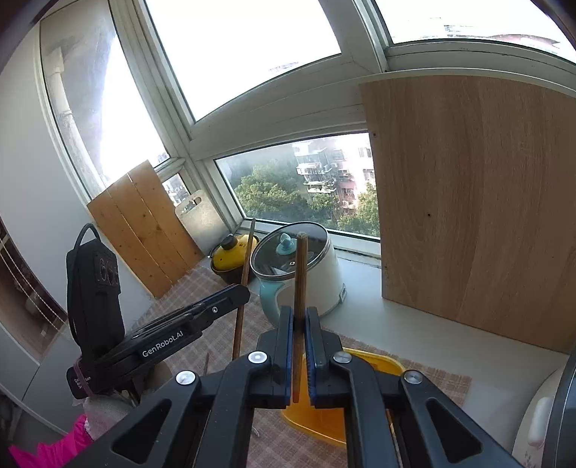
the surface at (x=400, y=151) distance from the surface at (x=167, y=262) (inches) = 32.0
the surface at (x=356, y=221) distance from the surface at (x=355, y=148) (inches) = 8.0
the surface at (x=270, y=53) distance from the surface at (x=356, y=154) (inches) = 11.5
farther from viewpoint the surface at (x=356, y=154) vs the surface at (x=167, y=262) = surface at (x=167, y=262)
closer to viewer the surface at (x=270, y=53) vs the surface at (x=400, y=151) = surface at (x=400, y=151)
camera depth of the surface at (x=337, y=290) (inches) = 18.1
